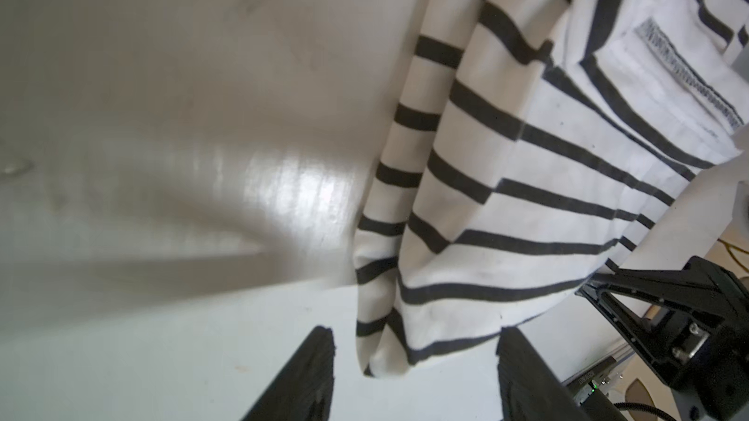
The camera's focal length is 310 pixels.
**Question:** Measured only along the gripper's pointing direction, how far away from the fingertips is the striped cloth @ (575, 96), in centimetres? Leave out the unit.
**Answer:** 3.9

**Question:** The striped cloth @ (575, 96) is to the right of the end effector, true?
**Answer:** Yes.

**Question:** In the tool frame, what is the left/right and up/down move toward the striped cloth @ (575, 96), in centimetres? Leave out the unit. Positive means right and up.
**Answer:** (5.3, 6.1)

